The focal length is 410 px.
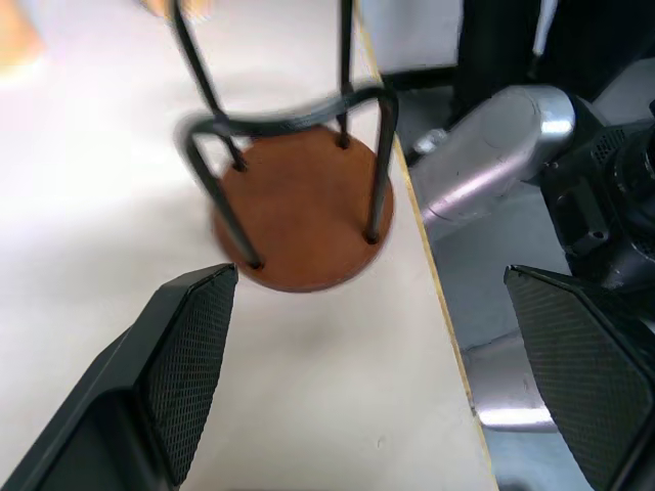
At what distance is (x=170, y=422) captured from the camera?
66mm

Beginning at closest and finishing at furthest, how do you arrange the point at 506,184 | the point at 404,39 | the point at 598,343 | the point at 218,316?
the point at 598,343 < the point at 218,316 < the point at 506,184 < the point at 404,39

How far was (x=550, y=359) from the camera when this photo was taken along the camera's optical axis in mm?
86

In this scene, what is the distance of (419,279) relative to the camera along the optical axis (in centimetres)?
22.0

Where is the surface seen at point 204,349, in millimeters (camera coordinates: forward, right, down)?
(82, -25, 21)

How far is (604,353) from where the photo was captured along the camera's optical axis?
0.068 metres

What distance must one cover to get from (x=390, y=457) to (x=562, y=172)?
288mm

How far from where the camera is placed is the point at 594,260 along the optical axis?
1.066 ft

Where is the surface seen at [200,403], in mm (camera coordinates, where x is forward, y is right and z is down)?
(79, -25, 31)

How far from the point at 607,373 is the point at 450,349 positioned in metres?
0.143

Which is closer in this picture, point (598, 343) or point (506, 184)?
point (598, 343)

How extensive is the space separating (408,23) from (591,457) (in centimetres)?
98.3

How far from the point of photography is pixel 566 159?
0.344 metres

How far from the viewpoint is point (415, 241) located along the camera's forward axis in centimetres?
22.8

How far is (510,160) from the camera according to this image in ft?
1.244

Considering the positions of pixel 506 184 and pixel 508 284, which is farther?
pixel 506 184

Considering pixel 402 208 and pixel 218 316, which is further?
pixel 402 208

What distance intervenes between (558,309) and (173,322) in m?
0.075

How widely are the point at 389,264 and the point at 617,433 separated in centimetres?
16.1

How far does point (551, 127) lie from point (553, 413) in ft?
1.111

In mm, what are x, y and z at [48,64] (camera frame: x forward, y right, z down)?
(294, -206, -136)

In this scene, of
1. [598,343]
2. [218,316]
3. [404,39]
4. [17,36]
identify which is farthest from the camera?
[404,39]

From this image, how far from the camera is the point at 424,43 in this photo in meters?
0.919
